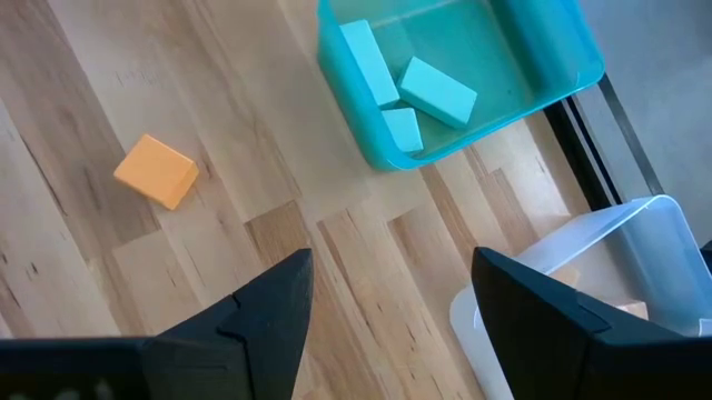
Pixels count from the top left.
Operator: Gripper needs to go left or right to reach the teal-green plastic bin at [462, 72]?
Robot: Hmm, right.
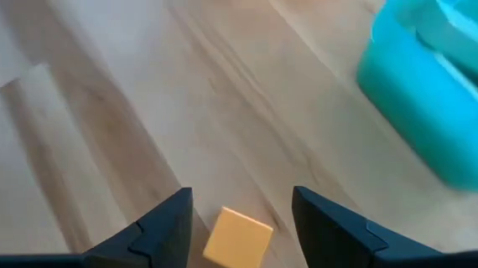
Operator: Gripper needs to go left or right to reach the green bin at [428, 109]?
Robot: Hmm, right.
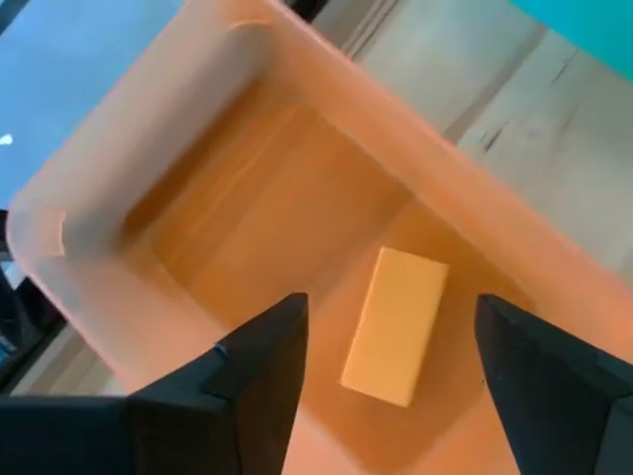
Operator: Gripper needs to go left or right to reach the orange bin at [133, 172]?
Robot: Hmm, left.
